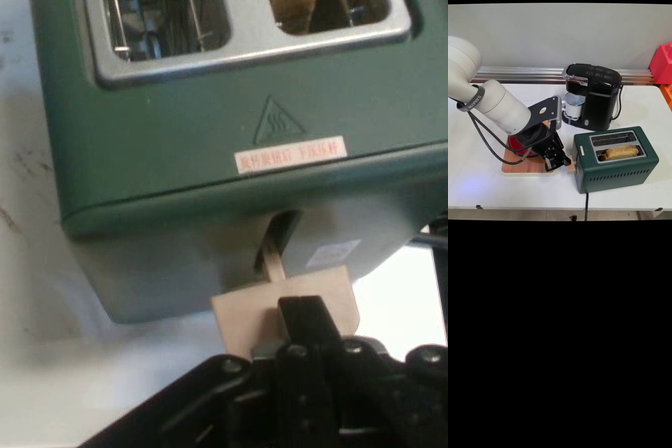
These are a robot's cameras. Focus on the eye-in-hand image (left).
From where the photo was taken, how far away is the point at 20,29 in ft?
1.172

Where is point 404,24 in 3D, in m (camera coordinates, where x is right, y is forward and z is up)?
(0.053, 0.184, 0.058)

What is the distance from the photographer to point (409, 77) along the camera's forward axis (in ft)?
0.587

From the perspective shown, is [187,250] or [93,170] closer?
[93,170]

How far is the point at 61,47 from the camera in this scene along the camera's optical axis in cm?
17.2

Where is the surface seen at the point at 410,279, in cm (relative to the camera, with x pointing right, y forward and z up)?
(9.7, 32.4, -2.9)

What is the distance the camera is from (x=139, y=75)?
0.170 m

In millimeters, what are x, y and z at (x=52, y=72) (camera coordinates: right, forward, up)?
(-48, 171, 43)

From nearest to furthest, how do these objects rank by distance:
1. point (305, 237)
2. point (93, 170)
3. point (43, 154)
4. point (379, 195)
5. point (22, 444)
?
1. point (93, 170)
2. point (379, 195)
3. point (305, 237)
4. point (22, 444)
5. point (43, 154)

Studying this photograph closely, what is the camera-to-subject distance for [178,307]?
0.281m

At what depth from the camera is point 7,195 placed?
0.322 meters

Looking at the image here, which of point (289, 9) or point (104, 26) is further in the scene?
point (289, 9)

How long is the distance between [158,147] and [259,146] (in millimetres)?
27

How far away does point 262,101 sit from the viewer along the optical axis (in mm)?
172

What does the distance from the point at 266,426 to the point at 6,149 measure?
0.815 ft

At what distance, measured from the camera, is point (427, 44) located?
18.4 centimetres

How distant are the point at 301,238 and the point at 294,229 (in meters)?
0.013

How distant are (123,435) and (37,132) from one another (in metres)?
0.257

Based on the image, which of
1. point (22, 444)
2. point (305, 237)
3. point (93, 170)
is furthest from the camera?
point (22, 444)

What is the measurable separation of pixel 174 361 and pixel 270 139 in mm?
166

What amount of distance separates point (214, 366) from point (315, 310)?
0.133ft

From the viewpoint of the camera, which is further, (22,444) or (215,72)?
(22,444)

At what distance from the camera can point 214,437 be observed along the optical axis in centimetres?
13.0
